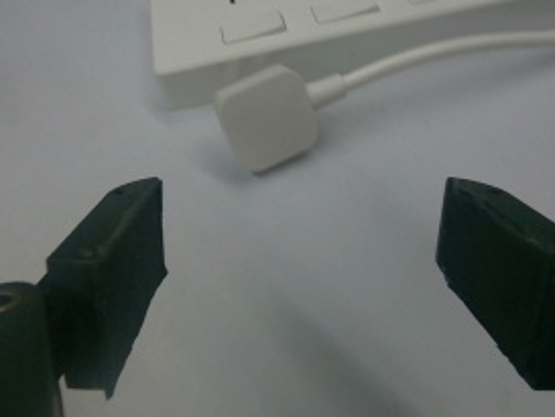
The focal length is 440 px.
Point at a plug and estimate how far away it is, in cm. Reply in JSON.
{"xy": [263, 104], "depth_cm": 17.1}
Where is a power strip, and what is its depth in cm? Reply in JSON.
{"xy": [314, 3], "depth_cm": 21.2}
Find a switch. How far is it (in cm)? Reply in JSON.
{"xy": [257, 25], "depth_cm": 20.7}
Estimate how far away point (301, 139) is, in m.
0.180
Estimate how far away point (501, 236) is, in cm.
7.9
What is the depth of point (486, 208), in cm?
8.4
